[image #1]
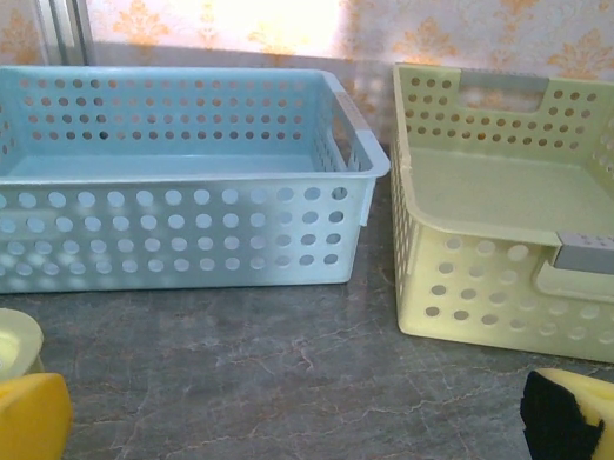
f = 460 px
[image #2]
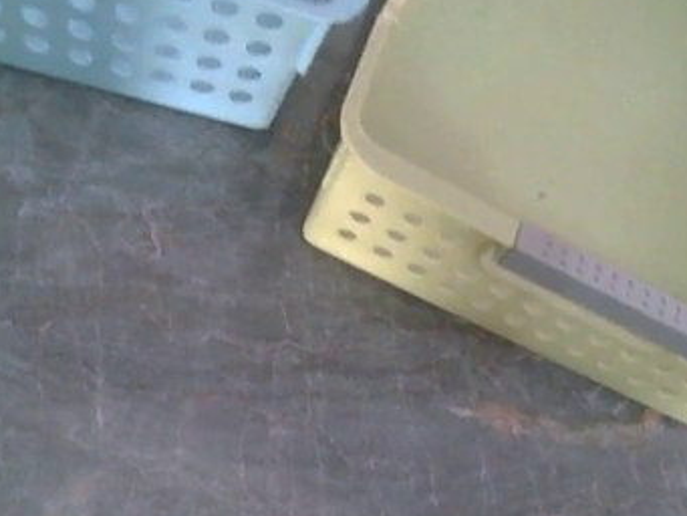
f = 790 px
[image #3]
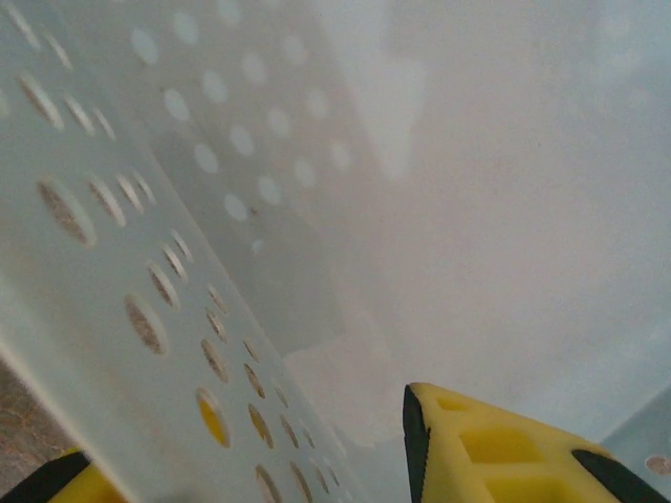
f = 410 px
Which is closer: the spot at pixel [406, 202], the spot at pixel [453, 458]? spot at pixel [453, 458]
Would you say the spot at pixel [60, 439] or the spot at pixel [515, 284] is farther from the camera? spot at pixel [515, 284]
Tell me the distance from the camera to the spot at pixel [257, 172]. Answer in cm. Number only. 11.7
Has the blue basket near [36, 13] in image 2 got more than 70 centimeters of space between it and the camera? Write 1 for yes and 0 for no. 0
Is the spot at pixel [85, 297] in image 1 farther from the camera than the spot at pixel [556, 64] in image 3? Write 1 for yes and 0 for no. 1
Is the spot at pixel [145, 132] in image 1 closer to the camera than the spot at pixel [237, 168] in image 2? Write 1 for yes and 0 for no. 0
